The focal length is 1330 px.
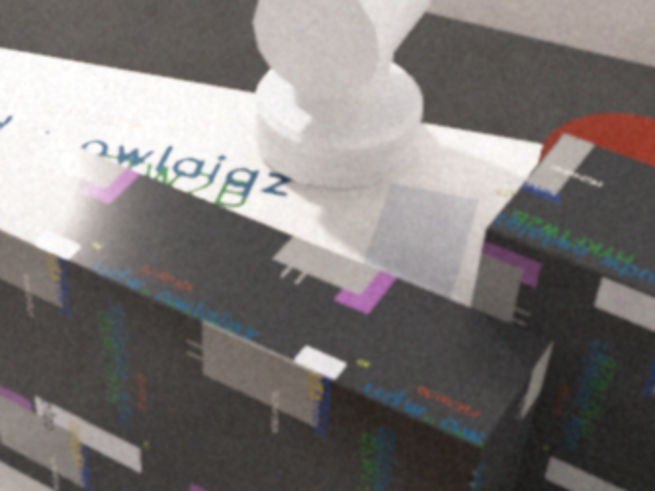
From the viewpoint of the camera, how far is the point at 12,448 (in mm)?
602

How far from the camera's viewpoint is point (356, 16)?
2.312 ft

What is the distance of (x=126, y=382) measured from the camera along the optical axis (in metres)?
0.521

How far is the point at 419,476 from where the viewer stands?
462mm

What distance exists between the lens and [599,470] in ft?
1.648

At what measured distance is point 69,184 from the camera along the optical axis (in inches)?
20.69

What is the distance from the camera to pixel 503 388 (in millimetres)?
457

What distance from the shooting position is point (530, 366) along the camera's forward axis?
1.526 feet
